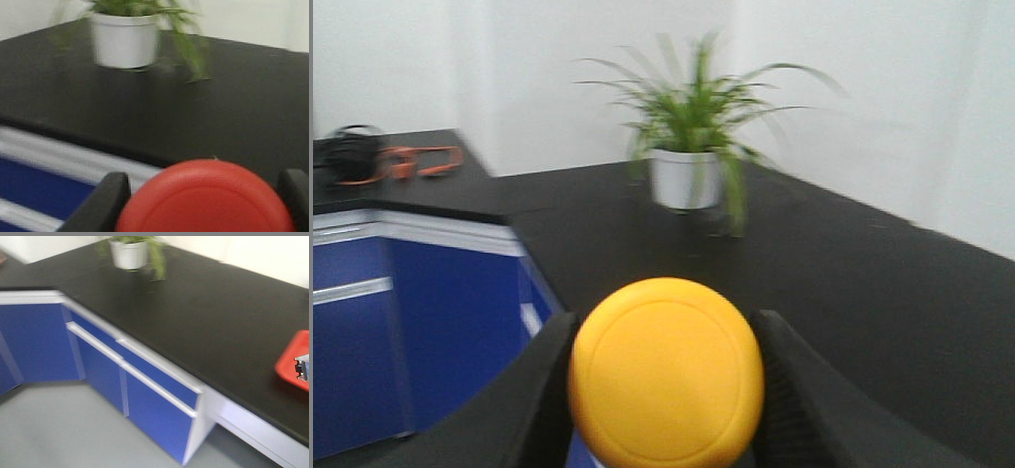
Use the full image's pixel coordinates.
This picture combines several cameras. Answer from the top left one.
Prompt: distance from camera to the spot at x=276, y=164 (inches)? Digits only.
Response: 28.8

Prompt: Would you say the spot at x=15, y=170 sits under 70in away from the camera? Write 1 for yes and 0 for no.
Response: 1

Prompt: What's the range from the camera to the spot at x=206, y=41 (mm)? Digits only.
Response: 1340

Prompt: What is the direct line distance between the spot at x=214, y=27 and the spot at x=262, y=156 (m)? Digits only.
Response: 0.795

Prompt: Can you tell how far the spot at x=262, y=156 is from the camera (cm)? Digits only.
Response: 75.5

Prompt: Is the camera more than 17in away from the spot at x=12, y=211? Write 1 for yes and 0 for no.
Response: 1

